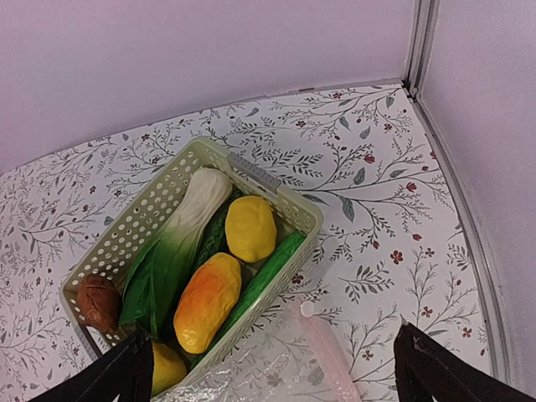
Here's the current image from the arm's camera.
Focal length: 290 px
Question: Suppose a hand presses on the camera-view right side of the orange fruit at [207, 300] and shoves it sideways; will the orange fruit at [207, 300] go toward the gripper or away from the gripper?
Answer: Away from the gripper.

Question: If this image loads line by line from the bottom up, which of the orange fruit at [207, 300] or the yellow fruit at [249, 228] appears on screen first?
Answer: The orange fruit.

